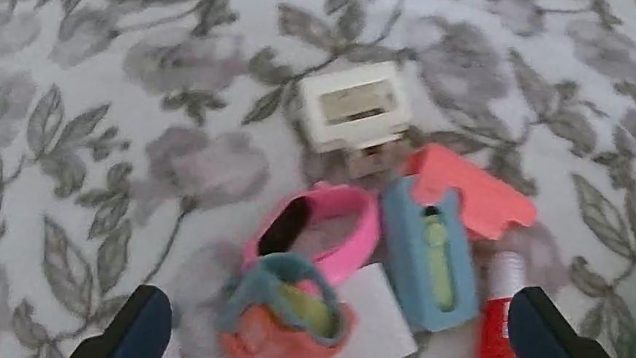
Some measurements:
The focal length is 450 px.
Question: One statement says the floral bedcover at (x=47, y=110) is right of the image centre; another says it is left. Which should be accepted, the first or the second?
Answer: The second

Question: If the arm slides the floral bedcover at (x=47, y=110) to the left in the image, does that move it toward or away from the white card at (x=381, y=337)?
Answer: Away from

